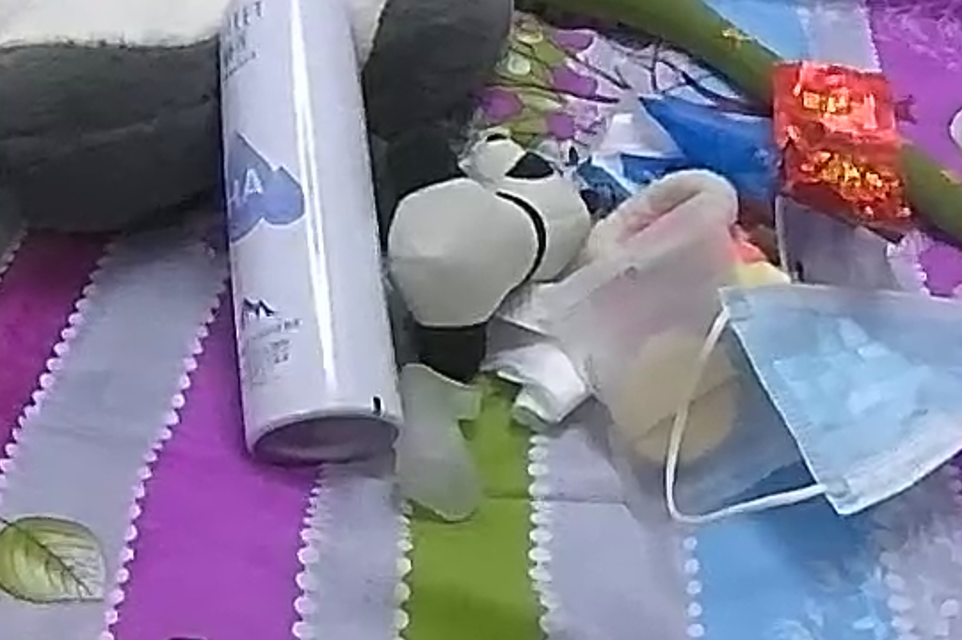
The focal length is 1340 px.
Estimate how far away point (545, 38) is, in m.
0.730
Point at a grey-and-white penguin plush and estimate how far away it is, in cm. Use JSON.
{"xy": [176, 50], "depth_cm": 52.7}
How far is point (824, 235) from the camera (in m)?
0.559
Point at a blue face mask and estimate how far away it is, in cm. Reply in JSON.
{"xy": [870, 388], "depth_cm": 50.1}
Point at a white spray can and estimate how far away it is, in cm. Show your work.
Position in the image: (304, 228)
Opposite edges: (227, 216), (373, 200)
Size in pixels = sqrt((373 - 227)^2 + (216 - 200)^2) = 147 px
True size: about 5.8 cm
Distance from the camera = focal length * true size / size in pixels = 1340 * 5.8 / 147 = 52.9 cm
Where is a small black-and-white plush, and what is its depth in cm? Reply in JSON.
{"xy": [497, 237], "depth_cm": 52.9}
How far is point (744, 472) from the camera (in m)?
0.502
